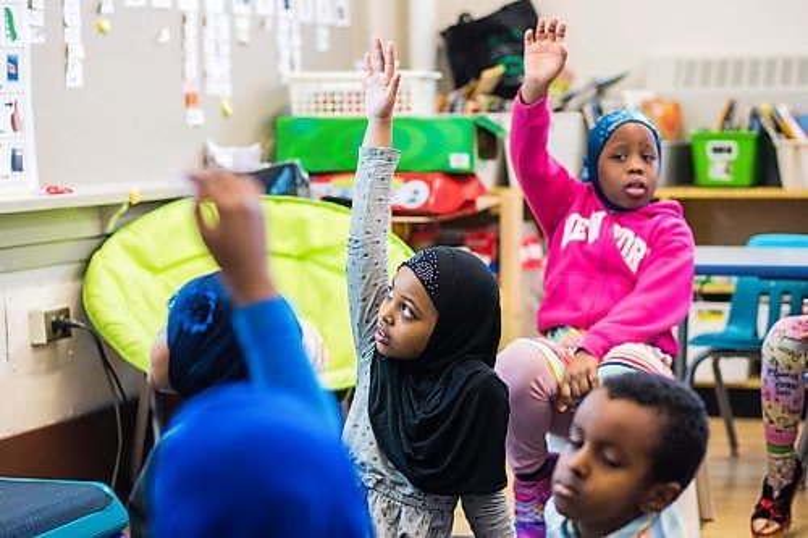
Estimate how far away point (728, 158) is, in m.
4.453
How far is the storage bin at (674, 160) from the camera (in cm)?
464.1
